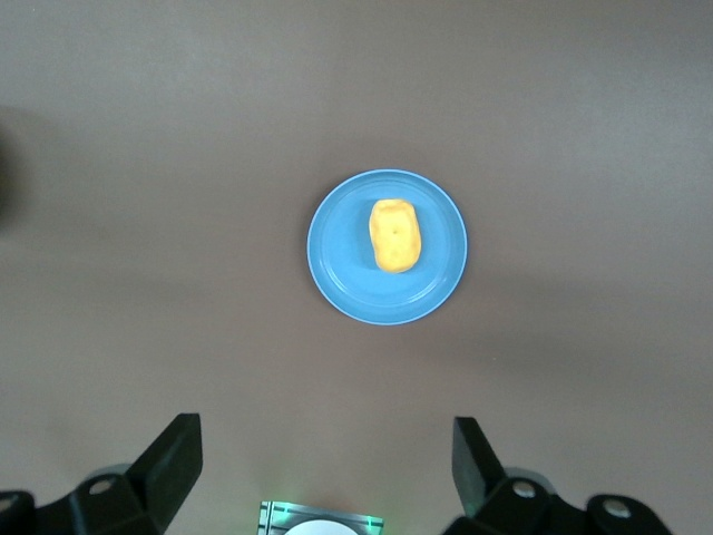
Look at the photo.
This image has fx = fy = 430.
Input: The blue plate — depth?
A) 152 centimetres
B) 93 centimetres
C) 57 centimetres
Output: C)
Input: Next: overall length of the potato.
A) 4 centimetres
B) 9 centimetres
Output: B)
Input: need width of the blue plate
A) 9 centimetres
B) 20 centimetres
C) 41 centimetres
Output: B)
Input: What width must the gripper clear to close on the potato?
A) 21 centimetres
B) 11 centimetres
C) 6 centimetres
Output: C)
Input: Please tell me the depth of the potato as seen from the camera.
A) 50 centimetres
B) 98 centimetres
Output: A)
